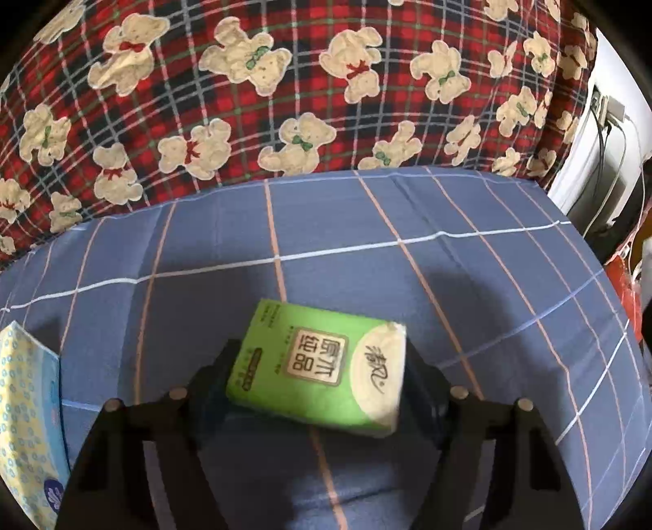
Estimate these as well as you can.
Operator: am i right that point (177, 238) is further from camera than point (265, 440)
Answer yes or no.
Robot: Yes.
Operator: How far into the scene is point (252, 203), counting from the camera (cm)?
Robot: 19.9
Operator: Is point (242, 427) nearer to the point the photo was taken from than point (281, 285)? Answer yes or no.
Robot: Yes.
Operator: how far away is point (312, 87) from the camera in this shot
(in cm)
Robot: 16.8
